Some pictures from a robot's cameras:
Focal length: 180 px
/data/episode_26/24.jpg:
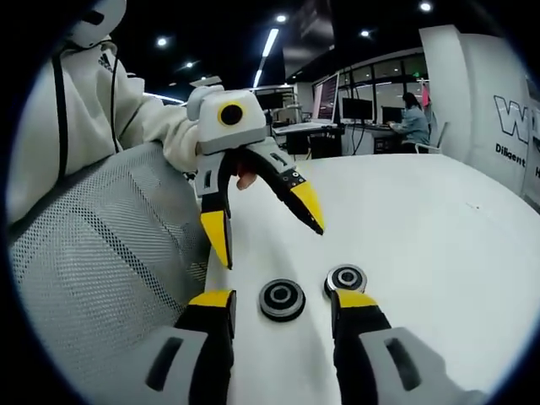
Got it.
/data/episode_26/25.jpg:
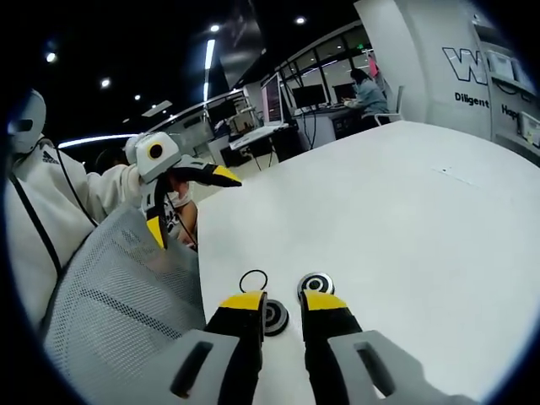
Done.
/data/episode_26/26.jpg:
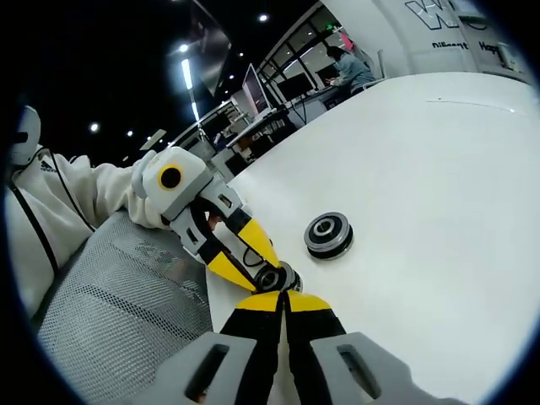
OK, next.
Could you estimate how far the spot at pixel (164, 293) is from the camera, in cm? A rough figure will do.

18

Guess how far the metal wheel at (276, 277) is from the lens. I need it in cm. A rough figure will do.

14

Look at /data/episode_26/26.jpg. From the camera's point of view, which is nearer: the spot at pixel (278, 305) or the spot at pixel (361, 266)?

spot at pixel (278, 305)

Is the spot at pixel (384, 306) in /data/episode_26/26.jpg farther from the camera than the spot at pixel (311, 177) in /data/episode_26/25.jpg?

Nope

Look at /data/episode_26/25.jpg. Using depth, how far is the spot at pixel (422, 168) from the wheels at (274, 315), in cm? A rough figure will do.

47

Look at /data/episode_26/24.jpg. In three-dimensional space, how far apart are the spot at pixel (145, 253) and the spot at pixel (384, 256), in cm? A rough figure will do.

29

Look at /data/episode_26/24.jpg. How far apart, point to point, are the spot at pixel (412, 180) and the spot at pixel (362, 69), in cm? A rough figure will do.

457

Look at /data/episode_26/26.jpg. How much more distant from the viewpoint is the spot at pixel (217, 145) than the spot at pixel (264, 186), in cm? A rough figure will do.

328

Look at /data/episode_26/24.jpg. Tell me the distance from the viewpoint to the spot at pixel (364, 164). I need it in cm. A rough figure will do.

53

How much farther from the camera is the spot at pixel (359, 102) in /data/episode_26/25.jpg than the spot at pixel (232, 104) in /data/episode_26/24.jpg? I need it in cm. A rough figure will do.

148

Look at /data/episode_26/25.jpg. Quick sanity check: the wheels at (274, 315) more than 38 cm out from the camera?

Nope

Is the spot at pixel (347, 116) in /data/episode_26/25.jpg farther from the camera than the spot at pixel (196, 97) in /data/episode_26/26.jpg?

Nope

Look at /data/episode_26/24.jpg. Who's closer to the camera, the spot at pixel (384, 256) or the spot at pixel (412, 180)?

spot at pixel (384, 256)

